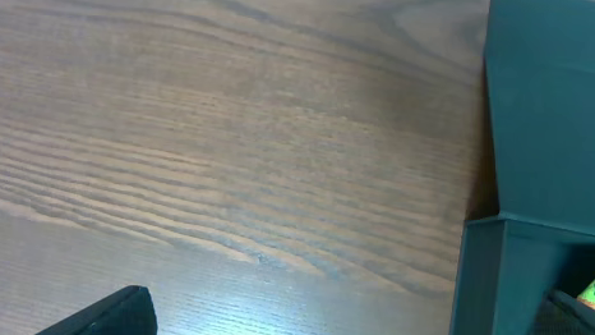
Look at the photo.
how far forward must the claw go to be level with the container at (593, 125) 27.0 centimetres.
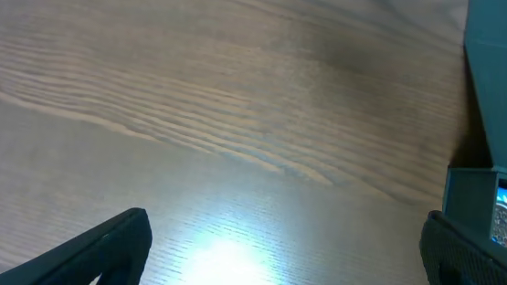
how far forward must the claw go to be level with the container at (464, 195) 18.0 centimetres.
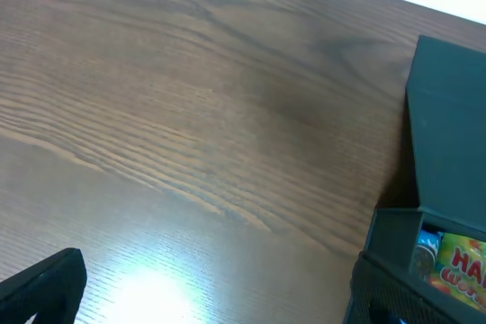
how far forward must the claw go to be level with the box at (457, 135) 25.8 centimetres.
